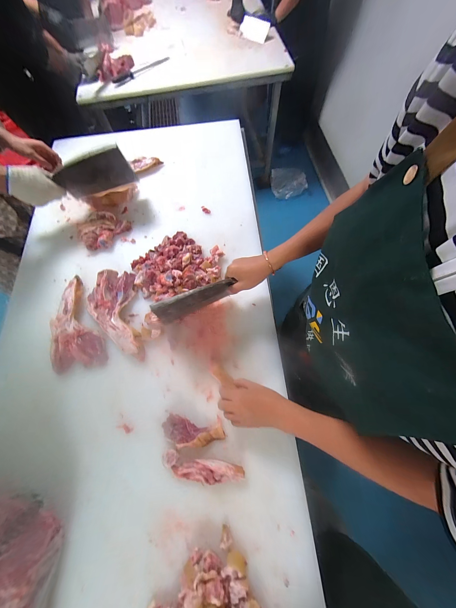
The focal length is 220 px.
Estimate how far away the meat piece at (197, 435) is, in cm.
51.5
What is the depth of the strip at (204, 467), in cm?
48.1
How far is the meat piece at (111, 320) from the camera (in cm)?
60.8
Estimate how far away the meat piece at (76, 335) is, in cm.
60.9
